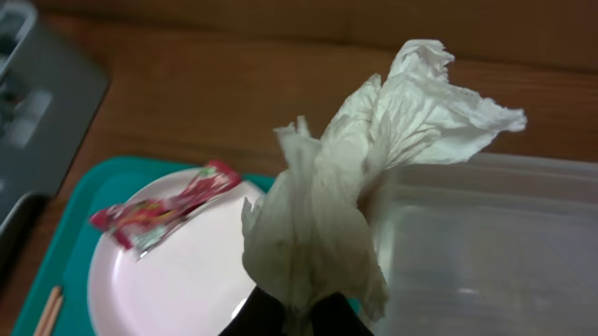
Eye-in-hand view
**What's the lateral misalignment of the wooden chopstick at (50,312) relative to the jaws?**
About 23.3 centimeters left, I think.

**The large round white plate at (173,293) is the target. How far do I shift sideways and vertically to align?**
It needs 11.7 centimeters left and 15.5 centimeters down.

**Say how far the tool tip is from the teal tray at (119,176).**
That's about 31.0 centimeters.

**How far is the wooden chopstick at (50,312) from me, looking through this camera?**
Looks like 28.4 centimeters.

